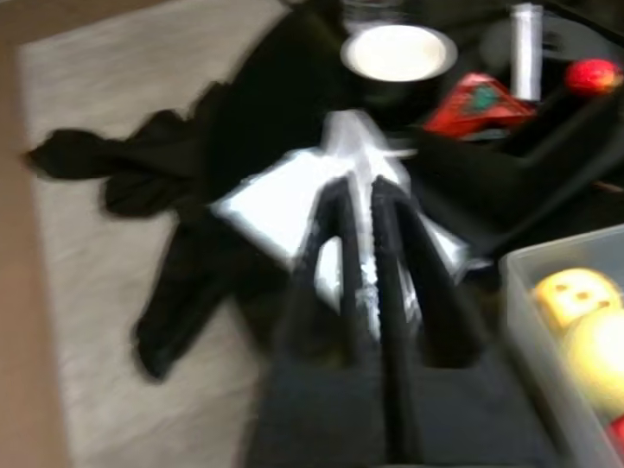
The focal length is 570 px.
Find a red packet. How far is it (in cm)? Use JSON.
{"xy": [476, 101], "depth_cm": 49.5}
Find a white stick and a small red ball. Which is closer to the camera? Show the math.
White stick: at (525, 50), depth ≈ 53.9 cm
Small red ball: at (593, 76), depth ≈ 47.4 cm
Compare the depths: 47.4 < 53.9
Answer: small red ball
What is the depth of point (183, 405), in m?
0.881
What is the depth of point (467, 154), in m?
0.460
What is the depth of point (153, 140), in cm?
114.0
